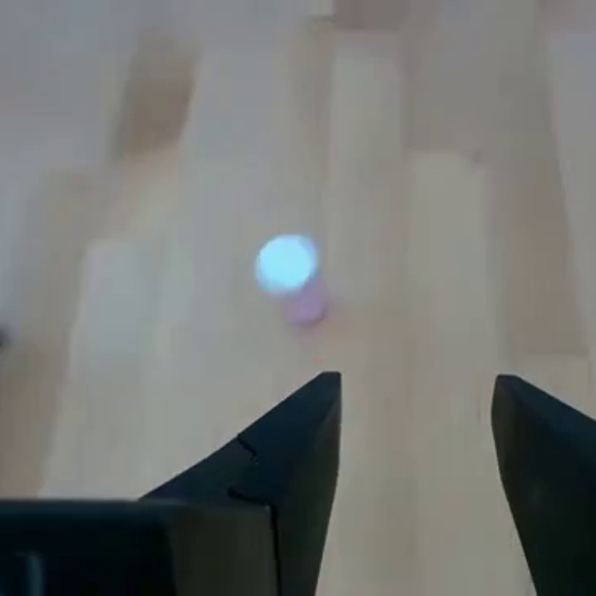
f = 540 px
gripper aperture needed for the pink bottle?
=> About 2.6 cm across.
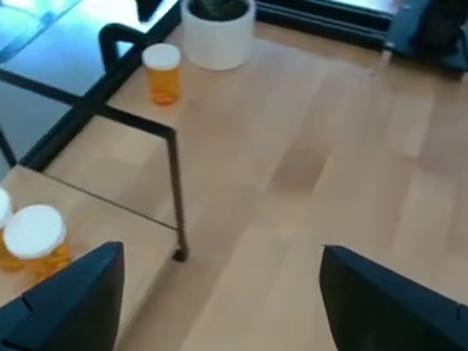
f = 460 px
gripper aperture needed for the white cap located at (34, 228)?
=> About 4.5 cm across.
